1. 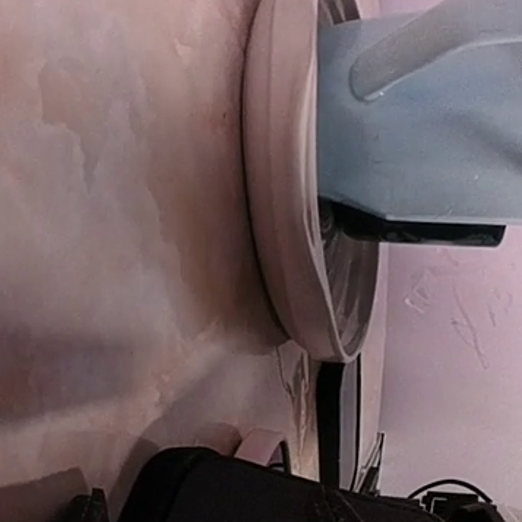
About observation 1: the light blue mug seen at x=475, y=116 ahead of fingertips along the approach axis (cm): 7.4
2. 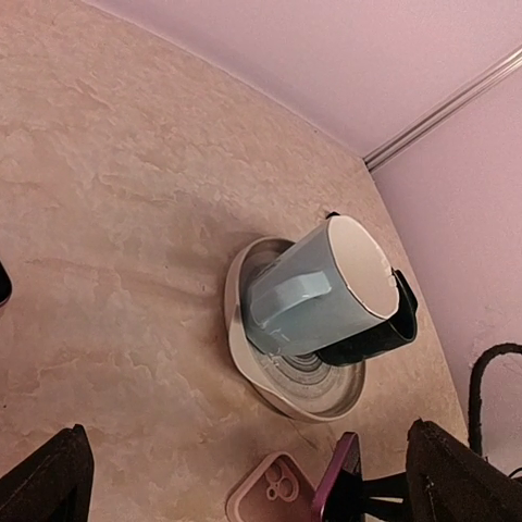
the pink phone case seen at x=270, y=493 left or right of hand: right
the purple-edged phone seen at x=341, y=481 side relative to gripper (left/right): right
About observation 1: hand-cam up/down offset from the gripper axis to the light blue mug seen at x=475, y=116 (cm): 6.7 up
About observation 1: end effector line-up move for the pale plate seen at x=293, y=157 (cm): 2.6 right, 5.1 up
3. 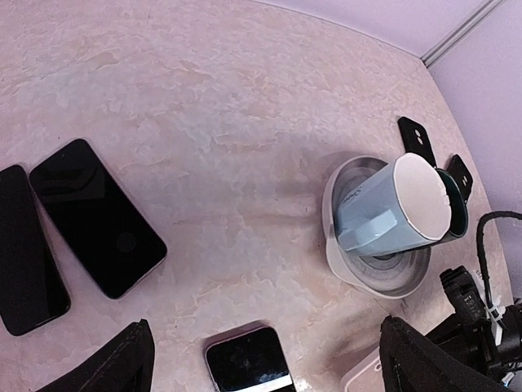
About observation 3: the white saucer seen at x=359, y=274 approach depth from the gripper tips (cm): 17.1
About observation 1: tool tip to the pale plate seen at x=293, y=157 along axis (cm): 7.8
